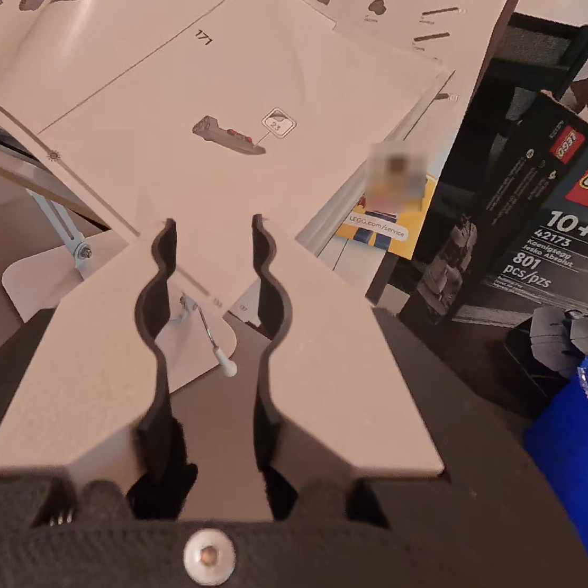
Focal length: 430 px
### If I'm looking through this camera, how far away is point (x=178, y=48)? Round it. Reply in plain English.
The estimated depth of point (x=178, y=48) from the camera is 0.25 meters.

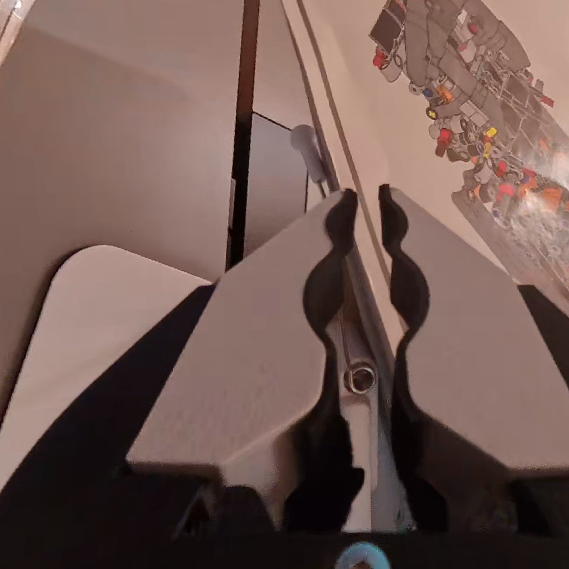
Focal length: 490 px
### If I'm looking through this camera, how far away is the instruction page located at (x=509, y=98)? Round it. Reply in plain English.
The estimated depth of the instruction page located at (x=509, y=98) from the camera is 0.17 meters.

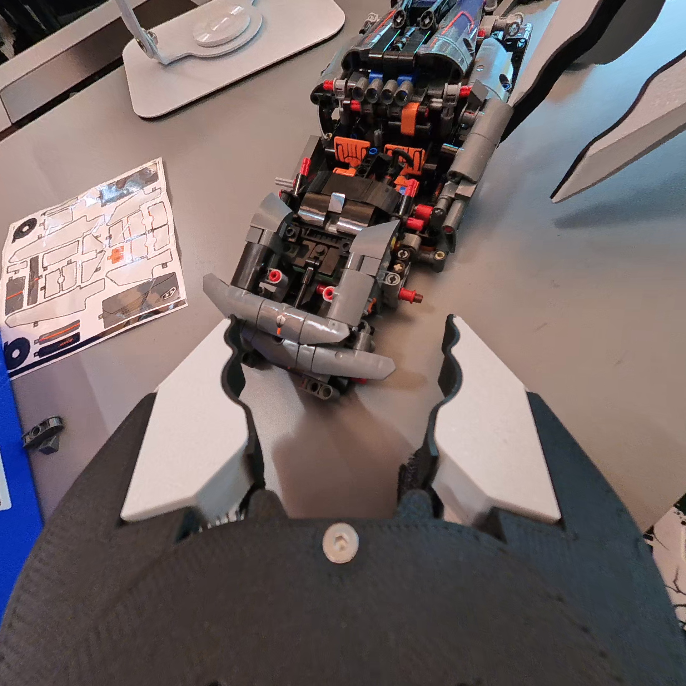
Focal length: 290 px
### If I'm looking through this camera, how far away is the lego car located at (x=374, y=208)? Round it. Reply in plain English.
The estimated depth of the lego car located at (x=374, y=208) from the camera is 0.14 meters.

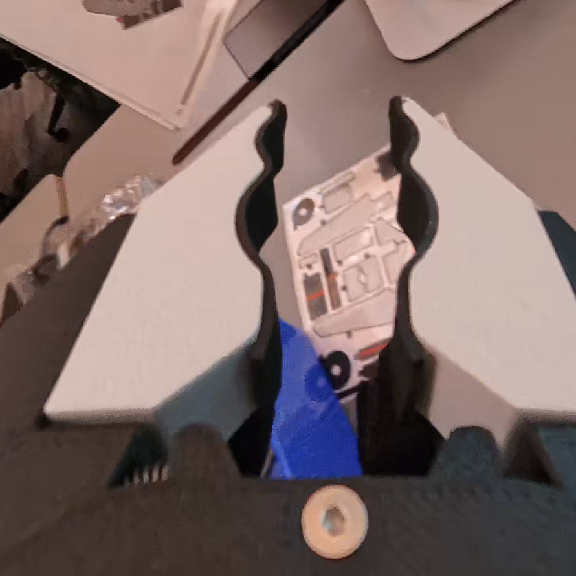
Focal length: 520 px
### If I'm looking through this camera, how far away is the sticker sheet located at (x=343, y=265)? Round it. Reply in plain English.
The estimated depth of the sticker sheet located at (x=343, y=265) from the camera is 0.37 meters.

